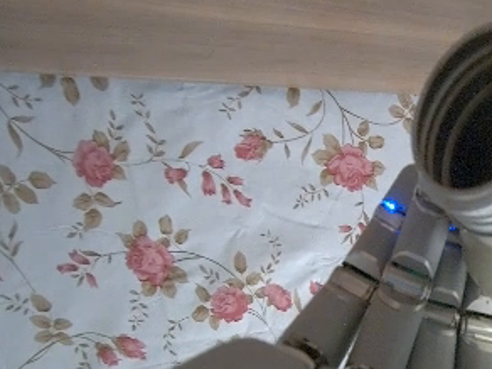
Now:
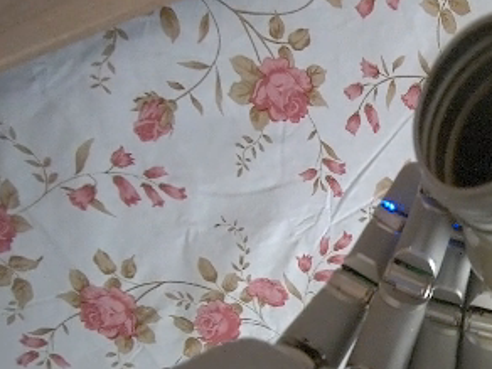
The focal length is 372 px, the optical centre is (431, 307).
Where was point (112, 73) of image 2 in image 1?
[238, 108]
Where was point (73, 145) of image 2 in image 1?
[186, 139]
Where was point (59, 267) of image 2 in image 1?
[130, 214]
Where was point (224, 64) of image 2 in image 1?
[318, 136]
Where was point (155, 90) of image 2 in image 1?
[262, 130]
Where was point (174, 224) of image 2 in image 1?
[231, 221]
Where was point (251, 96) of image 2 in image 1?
[327, 162]
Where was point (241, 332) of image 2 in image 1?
[244, 318]
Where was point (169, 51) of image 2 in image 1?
[284, 111]
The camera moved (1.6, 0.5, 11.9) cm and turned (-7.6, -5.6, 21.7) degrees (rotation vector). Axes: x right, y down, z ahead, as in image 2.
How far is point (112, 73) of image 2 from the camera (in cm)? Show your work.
In image 1: (238, 108)
Lens distortion: small, but non-square pixels can throw off triangulation
Depth ≈ 33.9 cm
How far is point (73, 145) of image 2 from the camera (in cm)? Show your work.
In image 1: (186, 139)
Lens distortion: small, but non-square pixels can throw off triangulation
Depth ≈ 34.7 cm
